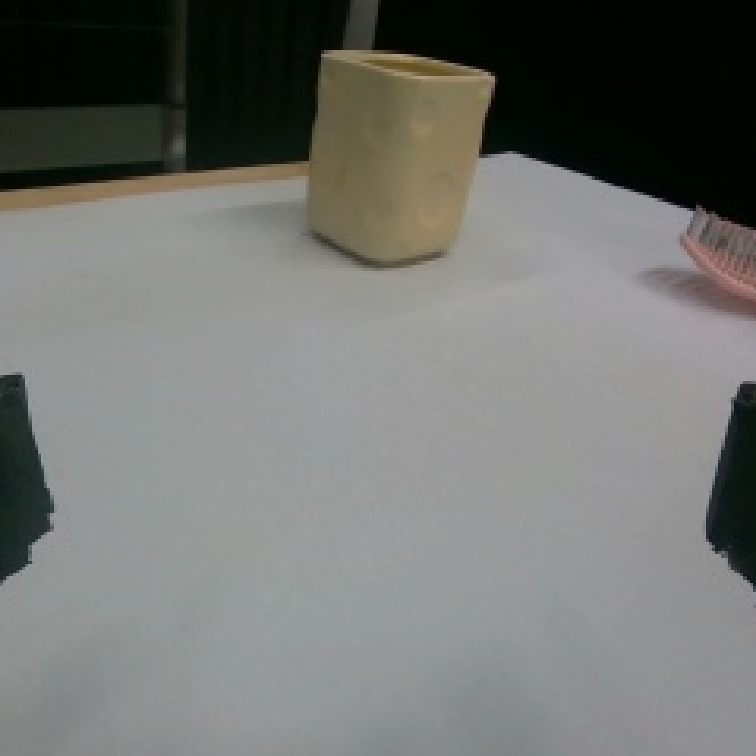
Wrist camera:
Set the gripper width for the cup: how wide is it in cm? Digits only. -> 9.7
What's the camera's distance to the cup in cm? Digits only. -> 36.0
